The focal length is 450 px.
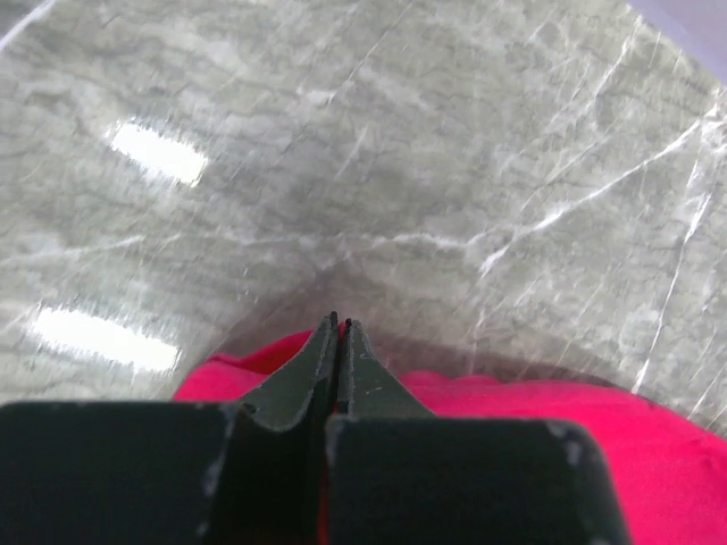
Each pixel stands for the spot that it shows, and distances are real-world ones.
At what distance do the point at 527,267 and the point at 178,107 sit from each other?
0.193 m

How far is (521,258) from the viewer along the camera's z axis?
24.6cm

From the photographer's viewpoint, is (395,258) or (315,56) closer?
(315,56)

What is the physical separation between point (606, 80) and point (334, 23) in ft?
0.494

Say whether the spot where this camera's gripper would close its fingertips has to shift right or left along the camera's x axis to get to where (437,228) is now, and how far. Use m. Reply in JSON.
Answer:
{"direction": "right", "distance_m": 0.045}

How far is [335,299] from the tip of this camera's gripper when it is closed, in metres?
0.073

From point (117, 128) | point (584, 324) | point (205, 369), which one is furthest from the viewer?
point (584, 324)

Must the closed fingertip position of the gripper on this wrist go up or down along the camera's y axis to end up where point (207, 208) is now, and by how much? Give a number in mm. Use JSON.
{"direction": "up", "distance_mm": 48}

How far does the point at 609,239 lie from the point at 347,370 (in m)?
0.222

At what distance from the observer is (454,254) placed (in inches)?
9.22

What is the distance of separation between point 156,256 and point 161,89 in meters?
0.071

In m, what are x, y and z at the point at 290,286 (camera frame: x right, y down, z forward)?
(-0.034, 0.005, 0.214)

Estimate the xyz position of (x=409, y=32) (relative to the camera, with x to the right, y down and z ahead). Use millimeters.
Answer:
(22, -113, 206)

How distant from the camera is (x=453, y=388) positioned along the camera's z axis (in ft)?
0.800

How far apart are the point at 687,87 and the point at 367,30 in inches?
7.58

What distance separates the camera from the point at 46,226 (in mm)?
182

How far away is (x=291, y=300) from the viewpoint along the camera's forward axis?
21.6 centimetres

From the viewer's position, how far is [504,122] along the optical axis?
0.227 m

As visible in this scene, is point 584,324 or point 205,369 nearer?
point 205,369

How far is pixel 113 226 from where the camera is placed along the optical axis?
189 mm

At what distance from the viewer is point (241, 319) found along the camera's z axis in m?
0.211

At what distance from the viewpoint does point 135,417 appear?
0.107 ft

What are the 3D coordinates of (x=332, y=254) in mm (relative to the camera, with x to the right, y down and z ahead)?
(-14, -10, 217)

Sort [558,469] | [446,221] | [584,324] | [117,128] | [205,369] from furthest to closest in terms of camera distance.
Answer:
[584,324]
[446,221]
[205,369]
[117,128]
[558,469]

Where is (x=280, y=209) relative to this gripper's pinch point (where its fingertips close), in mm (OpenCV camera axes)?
(-32, -48, 56)

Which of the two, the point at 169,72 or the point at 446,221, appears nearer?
the point at 169,72

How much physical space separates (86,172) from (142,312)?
6.4cm
